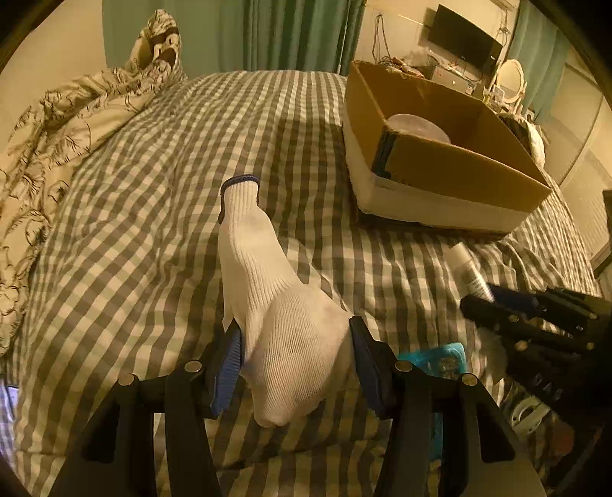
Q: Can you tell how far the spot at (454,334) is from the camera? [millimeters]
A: Approx. 165 millimeters.
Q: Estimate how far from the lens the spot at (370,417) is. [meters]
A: Approx. 0.134 meters.
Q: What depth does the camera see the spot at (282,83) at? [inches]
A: Approx. 13.9 inches.
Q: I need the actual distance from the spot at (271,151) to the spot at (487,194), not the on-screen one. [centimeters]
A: Approx. 22.8 centimeters.
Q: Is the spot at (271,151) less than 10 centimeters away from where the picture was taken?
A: No.
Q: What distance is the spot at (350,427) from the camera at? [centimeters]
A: Approx. 13.0 centimeters.
